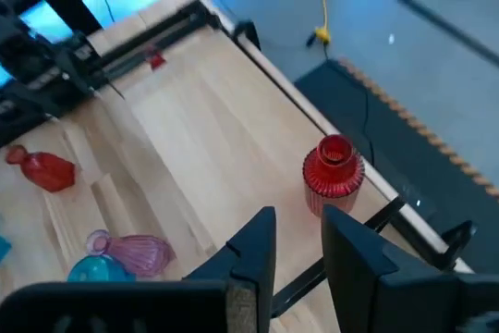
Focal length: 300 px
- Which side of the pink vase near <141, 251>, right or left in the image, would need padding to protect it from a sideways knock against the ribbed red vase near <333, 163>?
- Right
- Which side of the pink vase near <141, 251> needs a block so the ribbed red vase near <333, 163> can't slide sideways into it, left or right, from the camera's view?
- Right
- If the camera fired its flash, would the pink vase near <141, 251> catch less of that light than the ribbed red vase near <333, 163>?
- Yes
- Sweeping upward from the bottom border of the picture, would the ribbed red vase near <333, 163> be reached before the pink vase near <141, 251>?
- No
